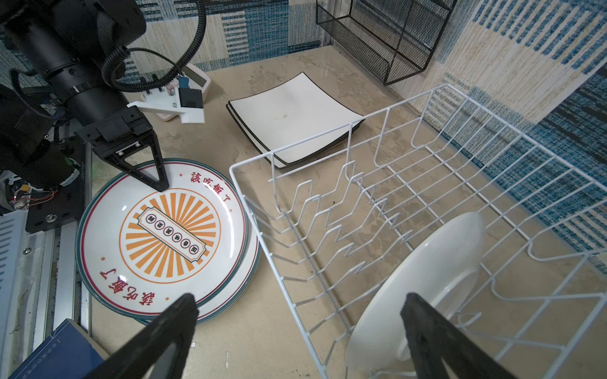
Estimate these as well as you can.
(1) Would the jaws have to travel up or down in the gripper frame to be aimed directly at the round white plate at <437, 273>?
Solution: down
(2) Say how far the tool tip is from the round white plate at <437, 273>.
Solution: approx 137 mm
